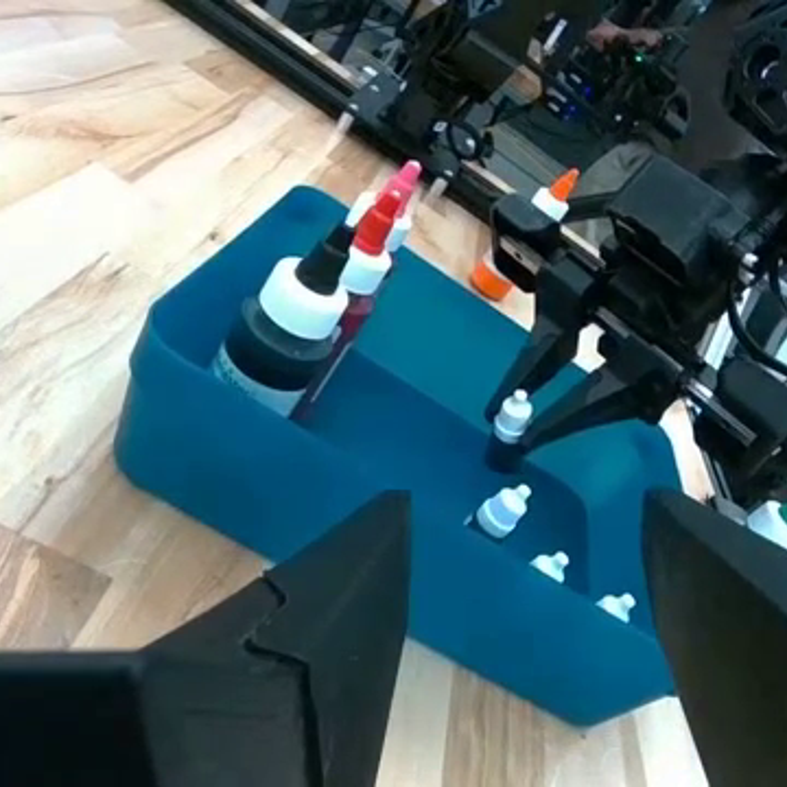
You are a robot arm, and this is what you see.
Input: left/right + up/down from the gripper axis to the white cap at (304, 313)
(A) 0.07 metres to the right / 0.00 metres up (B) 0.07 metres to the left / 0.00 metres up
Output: B
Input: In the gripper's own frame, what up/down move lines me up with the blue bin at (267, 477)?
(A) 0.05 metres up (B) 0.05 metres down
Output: B
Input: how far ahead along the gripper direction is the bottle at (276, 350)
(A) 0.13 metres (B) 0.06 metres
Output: A
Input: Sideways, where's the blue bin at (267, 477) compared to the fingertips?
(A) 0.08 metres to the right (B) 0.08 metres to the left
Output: B
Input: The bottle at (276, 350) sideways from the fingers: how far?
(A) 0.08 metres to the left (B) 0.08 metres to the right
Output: A
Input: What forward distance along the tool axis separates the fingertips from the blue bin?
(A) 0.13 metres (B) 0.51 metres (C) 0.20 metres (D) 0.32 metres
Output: A
